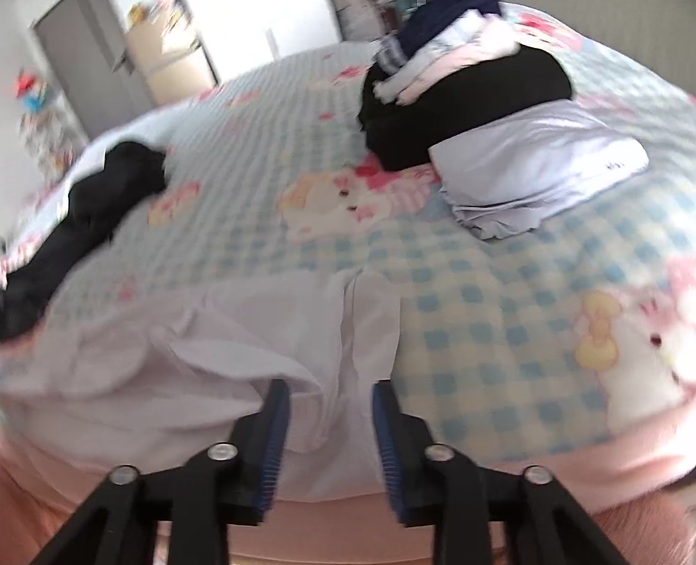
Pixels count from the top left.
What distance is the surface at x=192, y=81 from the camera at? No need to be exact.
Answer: The surface at x=192, y=81 has a depth from the camera of 171 centimeters.
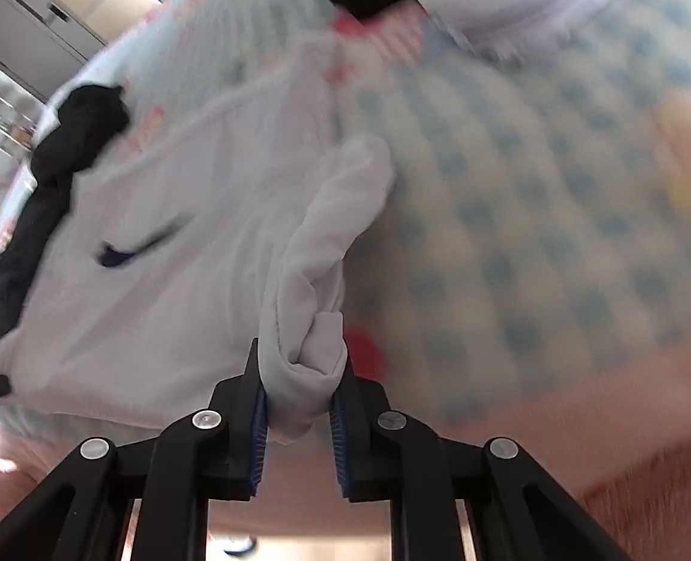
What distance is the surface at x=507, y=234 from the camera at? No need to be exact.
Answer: The surface at x=507, y=234 has a depth from the camera of 14 centimeters.
